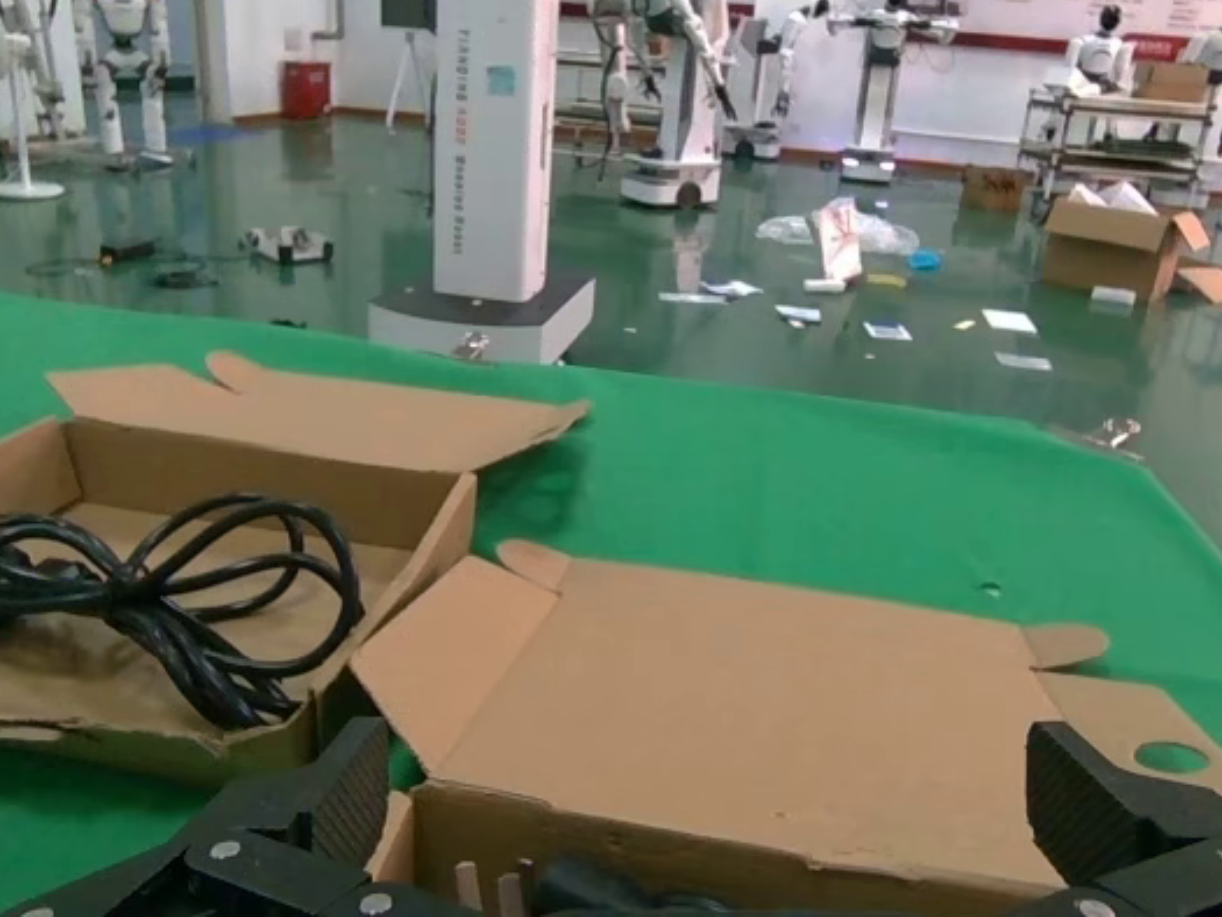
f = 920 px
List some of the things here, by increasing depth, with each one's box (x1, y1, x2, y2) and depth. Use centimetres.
clear plastic bag: [756, 209, 919, 256], 491.0 cm
open brown cardboard box: [1134, 63, 1208, 105], 587.3 cm
metal rack: [1017, 88, 1213, 209], 594.8 cm
white humanoid robot: [1040, 5, 1134, 142], 601.0 cm
red box: [282, 61, 331, 119], 690.1 cm

